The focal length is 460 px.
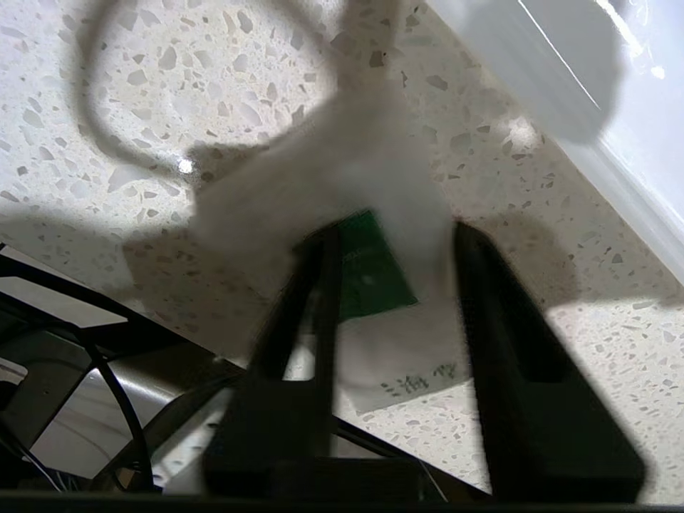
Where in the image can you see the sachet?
[403, 335]

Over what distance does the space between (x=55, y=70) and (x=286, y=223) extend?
0.066 metres

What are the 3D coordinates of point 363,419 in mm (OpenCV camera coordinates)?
(9, 68, 192)

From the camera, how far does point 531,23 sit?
0.718 ft

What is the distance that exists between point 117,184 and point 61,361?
21.2cm

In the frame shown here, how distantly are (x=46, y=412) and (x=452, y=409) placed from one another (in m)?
0.280

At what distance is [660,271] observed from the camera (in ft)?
0.462

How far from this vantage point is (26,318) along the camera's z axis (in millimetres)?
271

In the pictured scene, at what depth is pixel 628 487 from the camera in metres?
0.065

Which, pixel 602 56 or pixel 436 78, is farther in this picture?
pixel 602 56

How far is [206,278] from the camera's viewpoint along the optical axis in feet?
0.490

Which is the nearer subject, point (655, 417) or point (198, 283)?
point (198, 283)

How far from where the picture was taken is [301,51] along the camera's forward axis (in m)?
0.107

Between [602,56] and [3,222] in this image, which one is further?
[602,56]

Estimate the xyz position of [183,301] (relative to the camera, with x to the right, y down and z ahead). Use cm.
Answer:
(-5.2, 1.5, 15.6)

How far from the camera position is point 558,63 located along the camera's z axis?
0.230 metres

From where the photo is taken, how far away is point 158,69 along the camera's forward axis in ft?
0.362

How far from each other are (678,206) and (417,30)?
26.2 centimetres
